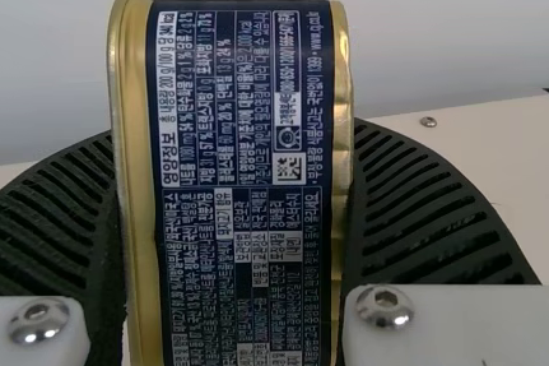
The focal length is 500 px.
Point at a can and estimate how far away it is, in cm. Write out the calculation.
Location: (233, 120)
Opposite edges: (117, 192), (351, 175)
Apparent size = √((351 − 117)² + (192 − 175)²) = 235 px
True size ≈ 4.6 cm
Distance = focal length × true size / apparent size = 500 × 4.6 / 235 = 9.8 cm
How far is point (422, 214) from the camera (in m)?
0.093
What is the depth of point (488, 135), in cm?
42.0
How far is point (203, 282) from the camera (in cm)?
10.3
